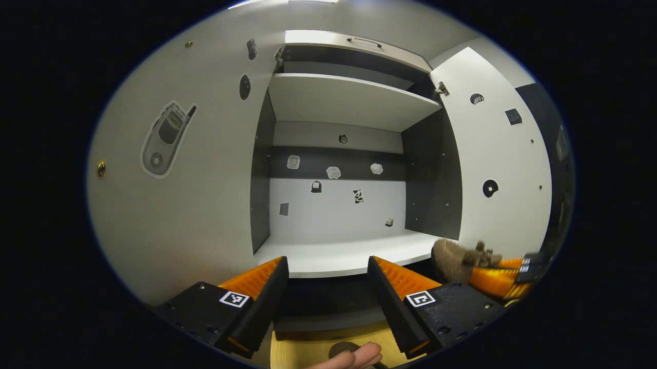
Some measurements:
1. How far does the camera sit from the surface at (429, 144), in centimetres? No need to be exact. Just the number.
42
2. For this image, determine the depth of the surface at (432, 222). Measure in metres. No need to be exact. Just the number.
0.42
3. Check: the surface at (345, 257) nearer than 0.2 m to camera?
no
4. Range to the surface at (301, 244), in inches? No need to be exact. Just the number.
16
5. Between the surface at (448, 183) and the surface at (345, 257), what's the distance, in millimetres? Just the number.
341
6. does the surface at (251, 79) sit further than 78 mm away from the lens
yes
